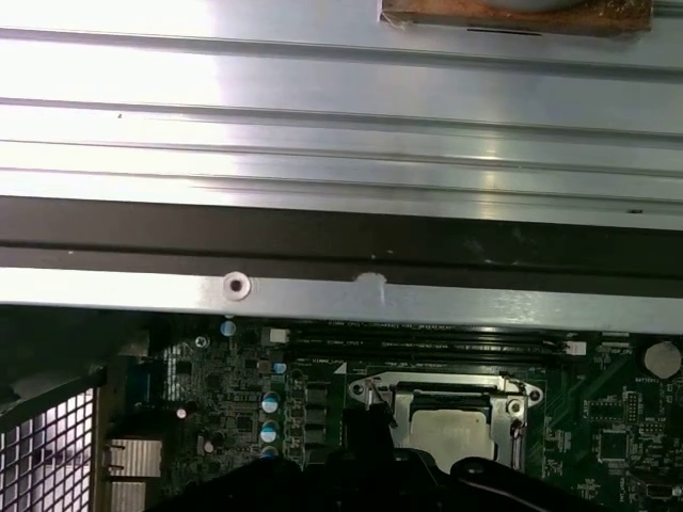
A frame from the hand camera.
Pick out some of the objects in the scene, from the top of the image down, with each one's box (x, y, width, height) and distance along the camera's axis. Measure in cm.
- green computer motherboard: [159, 318, 524, 193]; 22.5 cm
- blue capacitor: [220, 320, 17, 17]; 21.1 cm
- blue capacitor: [261, 391, 19, 23]; 21.1 cm
- blue capacitor: [260, 420, 19, 24]; 21.1 cm
- blue capacitor: [260, 446, 19, 13]; 21.7 cm

